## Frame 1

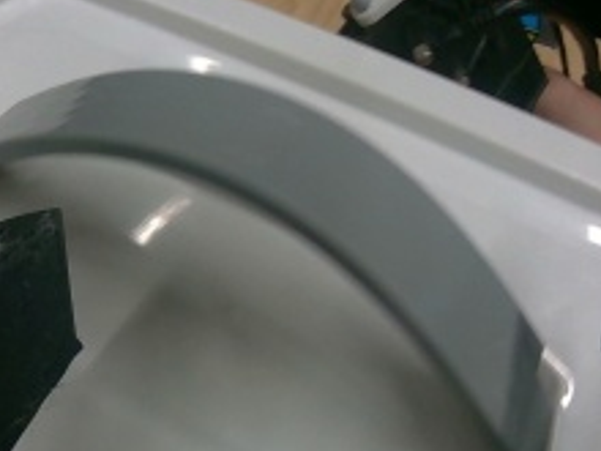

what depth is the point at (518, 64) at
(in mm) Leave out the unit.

221

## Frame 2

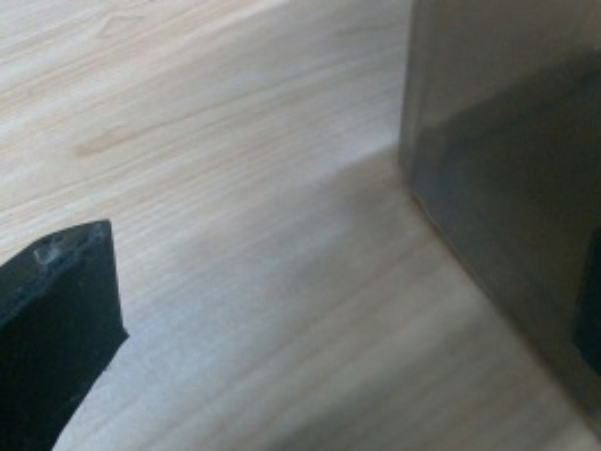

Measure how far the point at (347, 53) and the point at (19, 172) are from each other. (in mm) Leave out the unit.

136

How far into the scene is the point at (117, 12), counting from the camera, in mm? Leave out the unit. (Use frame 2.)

221

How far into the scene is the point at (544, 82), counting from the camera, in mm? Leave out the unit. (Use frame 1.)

230

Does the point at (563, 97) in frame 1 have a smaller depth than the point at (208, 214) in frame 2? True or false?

False

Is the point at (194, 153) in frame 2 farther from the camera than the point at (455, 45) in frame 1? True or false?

False

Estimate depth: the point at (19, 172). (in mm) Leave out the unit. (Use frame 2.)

179

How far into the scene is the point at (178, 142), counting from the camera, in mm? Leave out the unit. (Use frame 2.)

185

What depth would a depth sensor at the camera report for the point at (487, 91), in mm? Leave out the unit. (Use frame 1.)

223

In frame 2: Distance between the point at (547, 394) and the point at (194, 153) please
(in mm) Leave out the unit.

140

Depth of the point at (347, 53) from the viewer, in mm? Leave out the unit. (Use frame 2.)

206

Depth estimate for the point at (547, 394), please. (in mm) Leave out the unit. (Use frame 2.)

141

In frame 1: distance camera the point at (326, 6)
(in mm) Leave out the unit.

385

